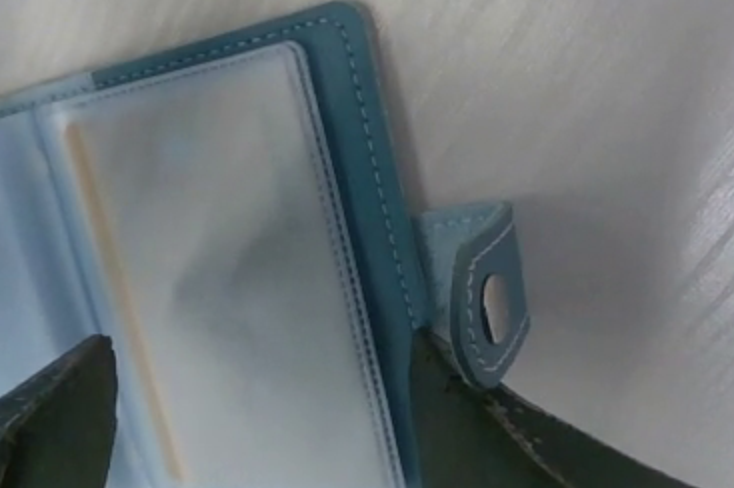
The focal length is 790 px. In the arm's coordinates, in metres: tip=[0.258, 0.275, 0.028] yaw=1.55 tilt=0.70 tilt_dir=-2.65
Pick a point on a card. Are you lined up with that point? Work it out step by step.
Card: at (121, 297)
Spot straight below the gripper: (286, 330)
Offset right in the picture ≈ -0.038 m
Offset up in the picture ≈ 0.001 m
Picture right, in the arm's axes = (cos(yaw), sin(yaw)) = (cos(1.55), sin(1.55)) = (0.021, 1.000)
Picture up, in the arm's axes = (-sin(yaw), cos(yaw)) = (-1.000, 0.021)
Move = offset right × picture right + offset up × picture up = -0.038 × (0.021, 1.000) + 0.001 × (-1.000, 0.021) = (-0.002, -0.038) m
Goal = tip + move = (0.258, 0.275) + (-0.002, -0.038) = (0.256, 0.237) m
Length of the move = √((-0.002)² + (-0.038)²) = 0.038 m
Lined up (within 0.02 m)? 0.038 ≥ 0.02, so no
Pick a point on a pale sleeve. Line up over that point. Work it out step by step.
Pale sleeve: at (235, 279)
Spot straight below the gripper: (286, 330)
Offset right in the picture ≈ -0.011 m
Offset up in the picture ≈ 0.009 m
Picture right, in the arm's axes = (cos(yaw), sin(yaw)) = (cos(1.55), sin(1.55)) = (0.021, 1.000)
Picture up, in the arm's axes = (-sin(yaw), cos(yaw)) = (-1.000, 0.021)
Move = offset right × picture right + offset up × picture up = -0.011 × (0.021, 1.000) + 0.009 × (-1.000, 0.021) = (-0.009, -0.011) m
Goal = tip + move = (0.258, 0.275) + (-0.009, -0.011) = (0.249, 0.264) m
Length of the move = √((-0.009)² + (-0.011)²) = 0.014 m
Lined up before moving (within 0.02 m)? 0.014 < 0.02, so yes
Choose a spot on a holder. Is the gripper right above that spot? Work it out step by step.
Holder: at (375, 189)
Spot straight below the gripper: (286, 330)
Offset right in the picture ≈ 0.017 m
Offset up in the picture ≈ 0.030 m
Picture right, in the arm's axes = (cos(yaw), sin(yaw)) = (cos(1.55), sin(1.55)) = (0.021, 1.000)
Picture up, in the arm's axes = (-sin(yaw), cos(yaw)) = (-1.000, 0.021)
Move = offset right × picture right + offset up × picture up = 0.017 × (0.021, 1.000) + 0.030 × (-1.000, 0.021) = (-0.030, 0.018) m
Goal = tip + move = (0.258, 0.275) + (-0.030, 0.018) = (0.228, 0.293) m
Length of the move = √((-0.030)² + 0.018²) = 0.035 m
Lined up (within 0.02 m)? 0.035 ≥ 0.02, so no
